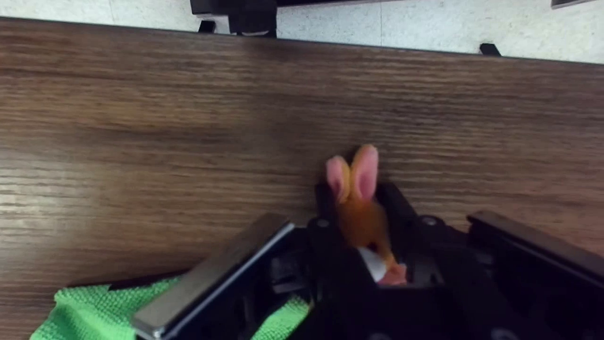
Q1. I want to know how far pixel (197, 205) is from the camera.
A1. 174 millimeters

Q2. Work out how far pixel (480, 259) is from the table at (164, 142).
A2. 140 millimeters

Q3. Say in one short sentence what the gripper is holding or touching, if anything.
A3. The gripper appears to be holding a small orange toy with pink-lined ears.

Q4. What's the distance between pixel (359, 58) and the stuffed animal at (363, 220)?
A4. 73 millimeters

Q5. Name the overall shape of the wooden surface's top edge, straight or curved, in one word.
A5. Straight

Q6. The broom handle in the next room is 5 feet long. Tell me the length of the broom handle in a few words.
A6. 5 feet

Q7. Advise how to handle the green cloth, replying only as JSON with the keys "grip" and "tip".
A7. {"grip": "gentle pinch", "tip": "Grasp a fold or edge and lift slowly so it doesn't snag."}

